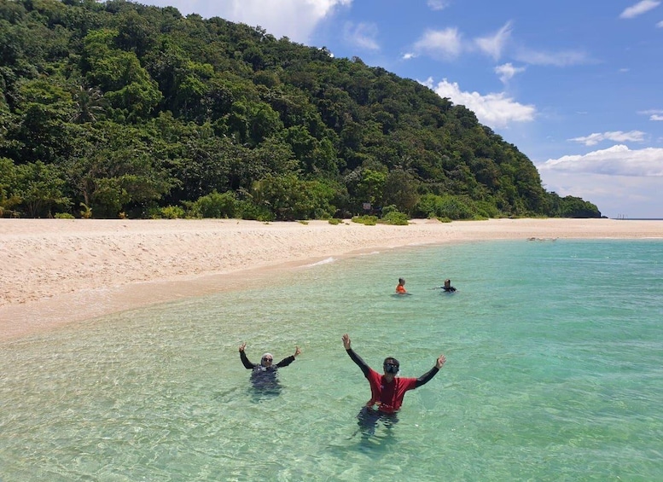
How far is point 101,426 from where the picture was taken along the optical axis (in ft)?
20.5

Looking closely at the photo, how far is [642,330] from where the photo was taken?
1130 centimetres

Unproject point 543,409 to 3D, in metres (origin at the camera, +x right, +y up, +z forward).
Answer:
(3.26, -2.58, 6.91)

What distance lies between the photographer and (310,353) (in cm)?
948

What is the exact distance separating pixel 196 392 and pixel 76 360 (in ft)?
9.88

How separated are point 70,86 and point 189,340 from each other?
55.3 metres

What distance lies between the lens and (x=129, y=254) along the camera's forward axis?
733 inches

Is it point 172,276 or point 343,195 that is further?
point 343,195

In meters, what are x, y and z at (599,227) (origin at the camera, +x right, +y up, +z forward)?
(34.51, 1.76, 57.94)

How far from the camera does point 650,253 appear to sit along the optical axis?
31156 millimetres

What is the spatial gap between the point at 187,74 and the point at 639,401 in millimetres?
70764

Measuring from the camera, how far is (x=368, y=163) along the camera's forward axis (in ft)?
238

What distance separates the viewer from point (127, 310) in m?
12.7

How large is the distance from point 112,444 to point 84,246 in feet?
45.7

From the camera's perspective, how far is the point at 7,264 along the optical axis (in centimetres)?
1445

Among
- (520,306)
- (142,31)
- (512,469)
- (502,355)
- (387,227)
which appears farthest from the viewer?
(142,31)

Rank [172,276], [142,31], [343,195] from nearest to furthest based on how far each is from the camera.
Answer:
[172,276] < [343,195] < [142,31]

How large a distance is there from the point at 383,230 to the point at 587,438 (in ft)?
118

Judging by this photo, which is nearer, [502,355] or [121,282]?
[502,355]

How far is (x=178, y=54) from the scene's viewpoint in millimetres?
70750

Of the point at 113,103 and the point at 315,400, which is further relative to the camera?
the point at 113,103

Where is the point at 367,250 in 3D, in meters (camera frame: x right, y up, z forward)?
(2.45, -0.64, 30.70)

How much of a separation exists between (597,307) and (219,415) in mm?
12260
